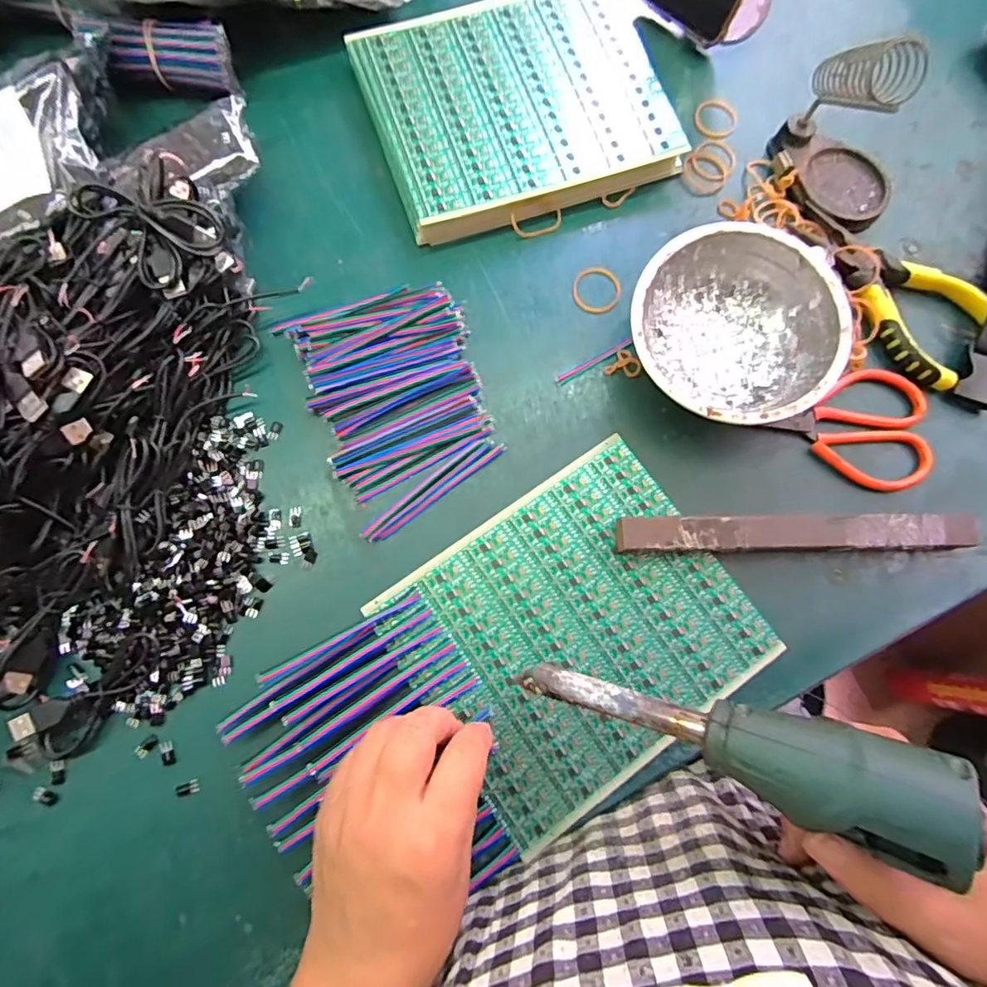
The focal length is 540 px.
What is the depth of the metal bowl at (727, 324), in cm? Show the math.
Edges: (629, 324), (852, 324)
Real size ≈ 14.2 cm
Size in the image = 852 - 629 = 223 px
Depth = focal length · real size / size in the image = 540 · 14.2 / 223 = 34.4 cm
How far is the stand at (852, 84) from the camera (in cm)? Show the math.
Edges: (905, 36), (847, 233)
Real size ≈ 14.0 cm
Size in the image = √((905 - 847)² + (233 - 36)²) = 205 px
Depth = focal length · real size / size in the image = 540 · 14.0 / 205 = 36.9 cm
